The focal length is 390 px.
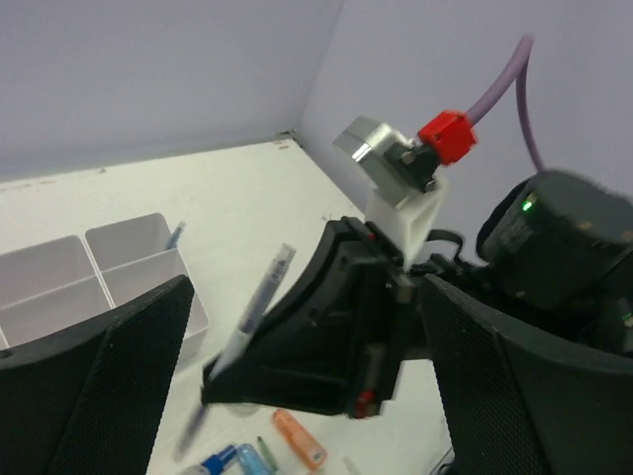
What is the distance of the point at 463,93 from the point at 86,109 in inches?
25.09

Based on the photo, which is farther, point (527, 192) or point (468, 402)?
point (527, 192)

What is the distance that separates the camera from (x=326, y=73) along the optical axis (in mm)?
887

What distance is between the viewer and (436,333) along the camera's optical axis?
5.00 inches

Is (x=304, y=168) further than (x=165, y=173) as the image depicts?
Yes

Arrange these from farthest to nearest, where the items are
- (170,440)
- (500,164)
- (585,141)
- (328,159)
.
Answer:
(328,159), (500,164), (585,141), (170,440)

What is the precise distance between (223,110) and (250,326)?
692 millimetres

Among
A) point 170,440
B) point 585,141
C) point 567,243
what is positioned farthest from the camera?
point 585,141

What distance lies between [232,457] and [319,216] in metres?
0.48

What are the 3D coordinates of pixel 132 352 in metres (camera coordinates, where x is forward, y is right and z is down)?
(0.106, -0.053, 0.031)

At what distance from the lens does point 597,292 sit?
0.20 meters

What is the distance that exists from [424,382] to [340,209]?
1.284ft

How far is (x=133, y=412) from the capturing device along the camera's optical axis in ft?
0.35

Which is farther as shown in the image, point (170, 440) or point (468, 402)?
point (170, 440)

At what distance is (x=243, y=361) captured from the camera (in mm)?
212

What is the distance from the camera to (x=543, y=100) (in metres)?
0.59

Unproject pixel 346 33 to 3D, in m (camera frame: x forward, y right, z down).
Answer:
(0.818, 0.051, -0.442)

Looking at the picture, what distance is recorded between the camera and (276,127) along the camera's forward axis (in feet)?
3.12

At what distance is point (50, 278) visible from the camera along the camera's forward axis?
1.390 feet

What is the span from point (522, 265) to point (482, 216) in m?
0.56

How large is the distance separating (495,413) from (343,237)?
13.7cm

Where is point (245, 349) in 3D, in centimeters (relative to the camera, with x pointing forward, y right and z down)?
(21.6, -4.3, 6.1)

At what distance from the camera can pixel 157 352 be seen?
12.2cm
